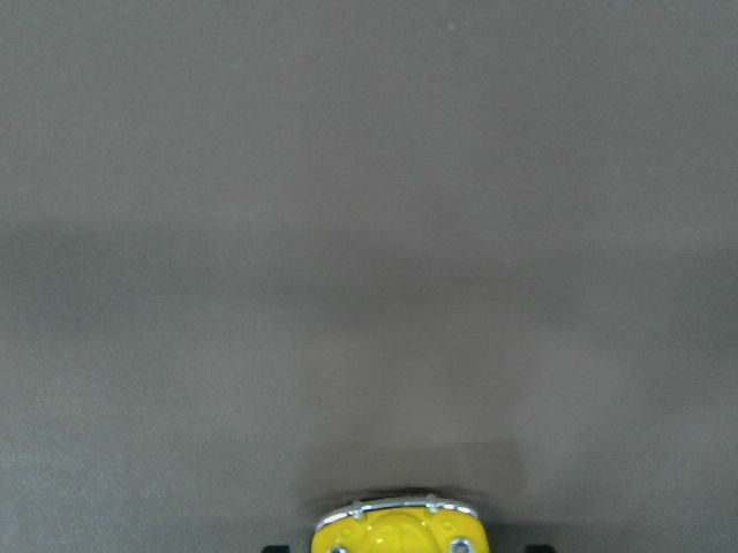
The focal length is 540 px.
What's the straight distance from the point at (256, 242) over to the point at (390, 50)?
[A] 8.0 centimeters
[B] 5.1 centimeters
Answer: [B]
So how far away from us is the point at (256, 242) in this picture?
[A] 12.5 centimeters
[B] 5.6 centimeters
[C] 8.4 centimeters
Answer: [A]
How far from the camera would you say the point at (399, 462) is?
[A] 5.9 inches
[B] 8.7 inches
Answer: [A]
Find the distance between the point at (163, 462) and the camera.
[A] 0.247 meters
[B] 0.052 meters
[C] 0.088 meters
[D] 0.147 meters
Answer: [D]
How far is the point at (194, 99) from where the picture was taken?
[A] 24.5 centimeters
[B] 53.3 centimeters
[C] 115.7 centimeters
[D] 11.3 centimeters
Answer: [D]
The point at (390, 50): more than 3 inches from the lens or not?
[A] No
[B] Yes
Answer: [B]
